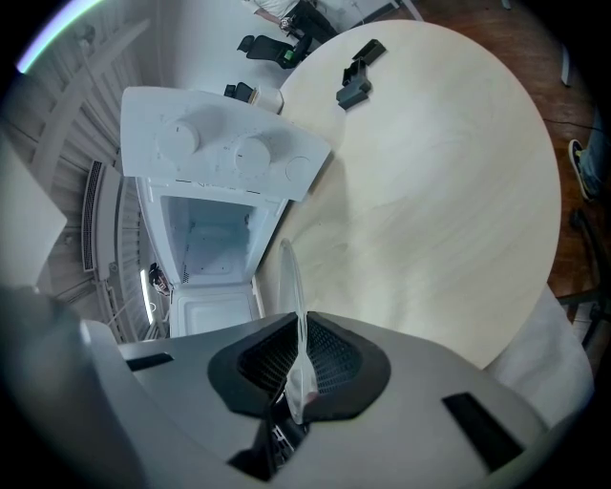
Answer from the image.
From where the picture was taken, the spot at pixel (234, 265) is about 18 inches away.
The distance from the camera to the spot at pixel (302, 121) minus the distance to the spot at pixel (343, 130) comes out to 4 inches.
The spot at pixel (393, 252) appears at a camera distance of 5 inches.
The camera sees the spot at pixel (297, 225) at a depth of 11 inches.
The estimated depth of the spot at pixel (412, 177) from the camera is 4 inches.
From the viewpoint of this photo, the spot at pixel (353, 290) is 6 inches away.
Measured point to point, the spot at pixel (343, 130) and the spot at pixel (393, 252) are 7 inches apart.
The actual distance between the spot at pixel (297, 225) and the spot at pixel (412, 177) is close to 8 inches.
